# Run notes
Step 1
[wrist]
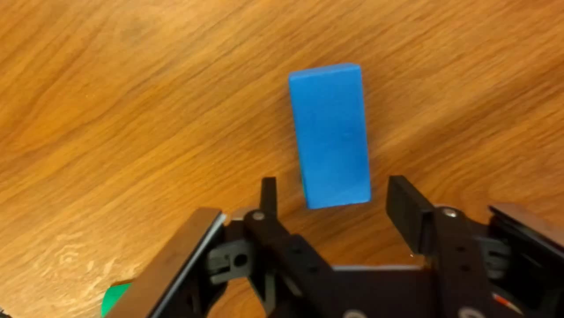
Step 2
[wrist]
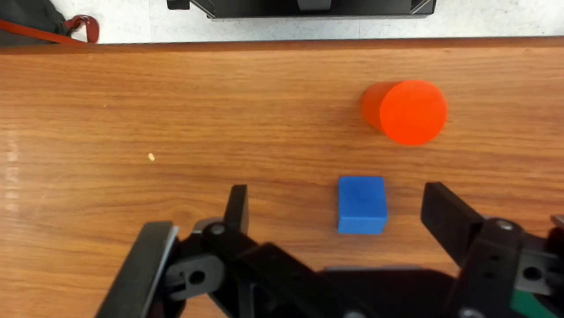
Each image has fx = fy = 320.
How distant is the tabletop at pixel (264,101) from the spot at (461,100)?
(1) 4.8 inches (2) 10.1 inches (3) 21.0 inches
1
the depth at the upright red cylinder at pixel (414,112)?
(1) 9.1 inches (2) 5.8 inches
2
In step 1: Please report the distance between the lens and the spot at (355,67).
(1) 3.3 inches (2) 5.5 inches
2
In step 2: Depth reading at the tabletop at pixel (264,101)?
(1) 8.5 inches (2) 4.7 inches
1
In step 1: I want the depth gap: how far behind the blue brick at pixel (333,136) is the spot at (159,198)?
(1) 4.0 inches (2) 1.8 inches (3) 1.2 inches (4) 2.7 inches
2
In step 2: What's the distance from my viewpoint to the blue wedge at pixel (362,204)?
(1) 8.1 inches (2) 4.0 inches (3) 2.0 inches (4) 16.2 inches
1
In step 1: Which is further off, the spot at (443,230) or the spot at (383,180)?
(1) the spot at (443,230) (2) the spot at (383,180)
2
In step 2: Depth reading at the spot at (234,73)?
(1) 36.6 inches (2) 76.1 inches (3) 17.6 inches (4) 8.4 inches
4
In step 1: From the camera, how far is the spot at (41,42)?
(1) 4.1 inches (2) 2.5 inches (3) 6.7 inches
3
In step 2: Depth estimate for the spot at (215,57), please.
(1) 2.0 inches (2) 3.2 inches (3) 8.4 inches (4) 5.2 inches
3
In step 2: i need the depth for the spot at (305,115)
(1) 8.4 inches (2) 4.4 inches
1
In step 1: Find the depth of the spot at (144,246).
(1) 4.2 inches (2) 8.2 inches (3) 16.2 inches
2
